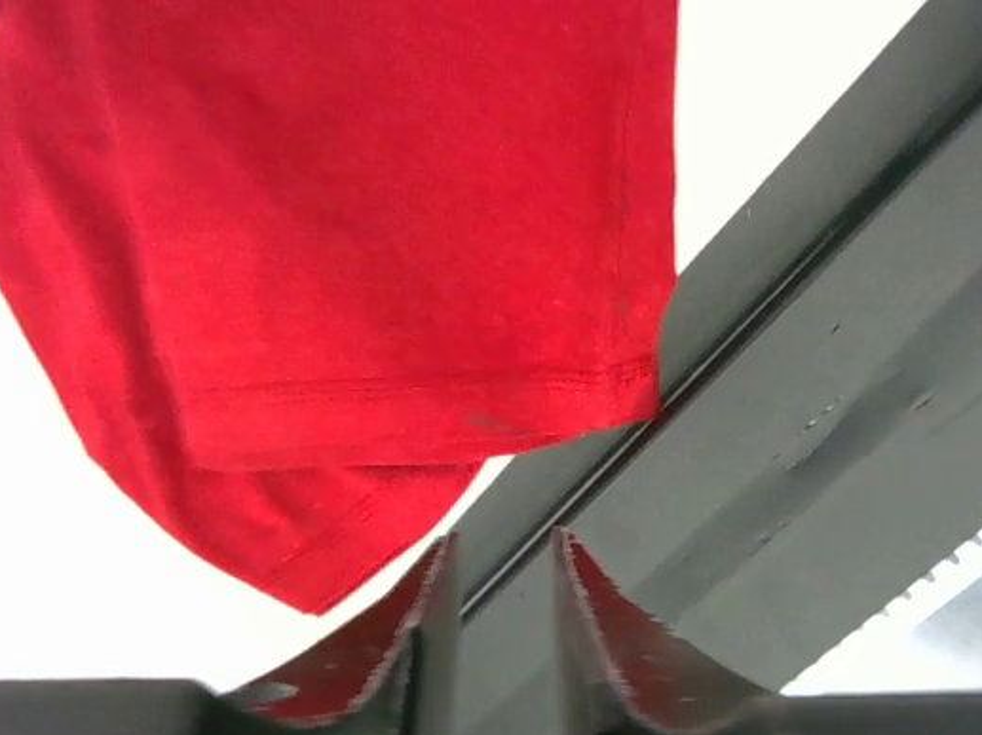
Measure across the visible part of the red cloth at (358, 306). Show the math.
Actual size ~ 25.2 cm
Edge pixels: (12, 306), (663, 306)
Apparent size = 663 - 12 = 651 px
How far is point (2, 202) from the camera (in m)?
0.276
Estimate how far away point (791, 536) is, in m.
0.283
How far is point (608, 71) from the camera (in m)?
0.236
